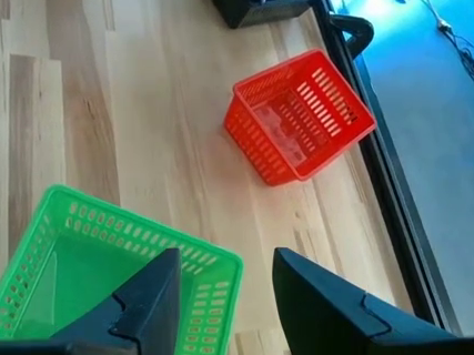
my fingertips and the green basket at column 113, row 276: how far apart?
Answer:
19.8 cm
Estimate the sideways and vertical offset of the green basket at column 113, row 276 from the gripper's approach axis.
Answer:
7.7 cm to the left; 10.2 cm down
